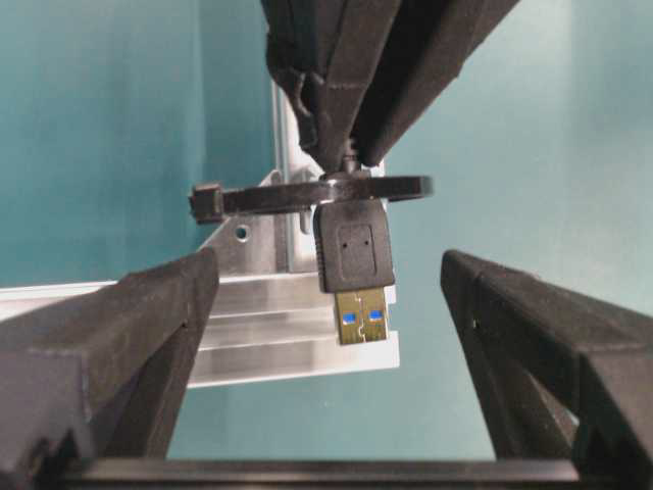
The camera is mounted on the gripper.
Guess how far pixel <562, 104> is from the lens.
around 233 mm

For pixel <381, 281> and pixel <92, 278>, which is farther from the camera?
pixel <92, 278>

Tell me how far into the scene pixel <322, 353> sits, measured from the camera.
around 187 mm

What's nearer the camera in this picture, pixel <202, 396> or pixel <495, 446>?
pixel <495, 446>

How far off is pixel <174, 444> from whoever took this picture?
around 206 mm

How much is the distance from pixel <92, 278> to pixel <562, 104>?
around 172 mm

